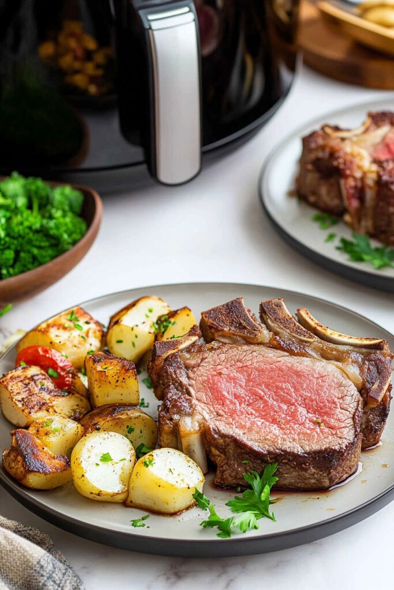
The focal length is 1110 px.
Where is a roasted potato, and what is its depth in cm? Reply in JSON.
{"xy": [67, 335], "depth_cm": 76.7}
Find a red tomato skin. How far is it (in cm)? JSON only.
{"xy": [48, 363], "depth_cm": 74.1}
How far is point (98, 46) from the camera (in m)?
0.832
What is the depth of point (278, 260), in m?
0.921
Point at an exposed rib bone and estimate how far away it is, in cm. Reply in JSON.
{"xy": [337, 336], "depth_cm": 71.1}
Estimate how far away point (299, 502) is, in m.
0.659
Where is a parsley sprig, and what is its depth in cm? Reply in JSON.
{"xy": [242, 505], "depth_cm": 65.2}
